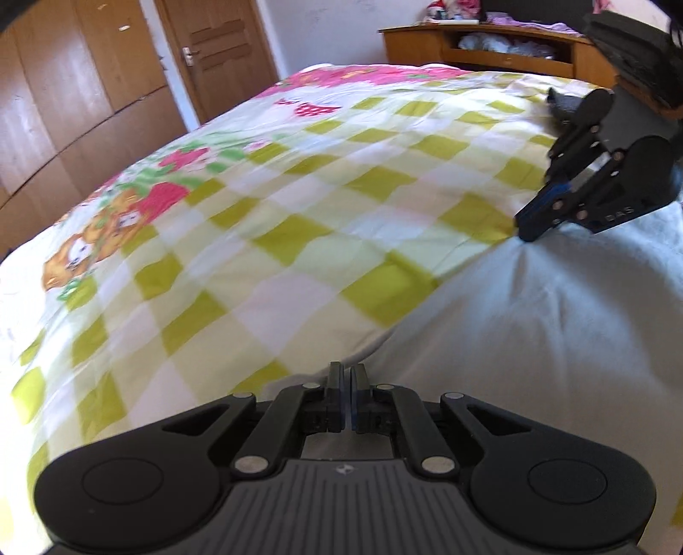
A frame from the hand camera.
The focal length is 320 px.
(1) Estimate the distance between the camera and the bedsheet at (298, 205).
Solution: 30.0 centimetres
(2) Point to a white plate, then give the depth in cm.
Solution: I can't spot any white plate.
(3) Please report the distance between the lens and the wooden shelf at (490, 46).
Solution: 92.6 centimetres
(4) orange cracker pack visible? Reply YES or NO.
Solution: NO
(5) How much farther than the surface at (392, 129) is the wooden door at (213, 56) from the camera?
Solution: 151.8 centimetres
